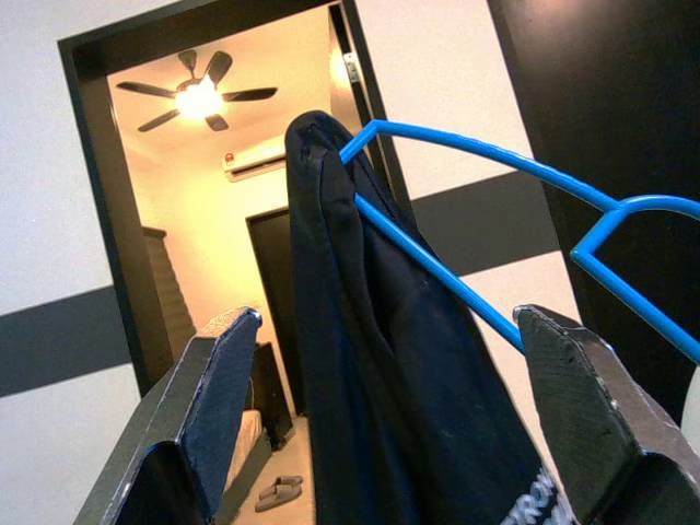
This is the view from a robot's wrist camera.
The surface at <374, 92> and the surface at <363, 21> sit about 0.189 meters from each other.
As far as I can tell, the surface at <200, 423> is 0.073 meters from the camera.
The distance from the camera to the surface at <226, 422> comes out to 0.084 meters.
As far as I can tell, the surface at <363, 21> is 1.089 meters from the camera.
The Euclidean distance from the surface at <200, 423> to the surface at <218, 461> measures 0.013 meters.
